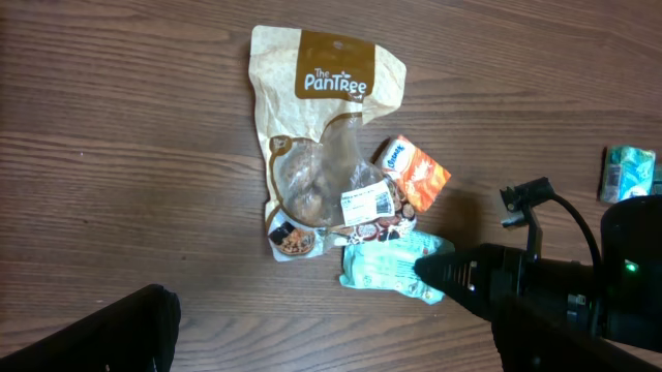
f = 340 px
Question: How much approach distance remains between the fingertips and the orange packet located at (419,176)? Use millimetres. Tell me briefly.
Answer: The orange packet located at (419,176): 249 millimetres.

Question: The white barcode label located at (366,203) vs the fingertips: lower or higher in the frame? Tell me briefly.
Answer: In the frame, the white barcode label located at (366,203) appears higher than the fingertips.

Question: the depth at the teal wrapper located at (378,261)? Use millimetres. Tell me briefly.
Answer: 342 millimetres or so.

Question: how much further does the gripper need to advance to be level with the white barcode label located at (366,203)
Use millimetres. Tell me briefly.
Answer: 199 millimetres.

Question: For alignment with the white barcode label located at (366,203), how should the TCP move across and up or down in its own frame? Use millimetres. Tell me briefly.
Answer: Move 32 millimetres right and 76 millimetres down.

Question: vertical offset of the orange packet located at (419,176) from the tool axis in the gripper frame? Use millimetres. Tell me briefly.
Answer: It's 72 millimetres down.

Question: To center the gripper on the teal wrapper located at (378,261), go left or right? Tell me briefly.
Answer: Right, judging by the image.

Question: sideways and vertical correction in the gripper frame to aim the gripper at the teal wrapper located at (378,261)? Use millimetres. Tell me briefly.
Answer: Shift 47 millimetres right and 147 millimetres down.

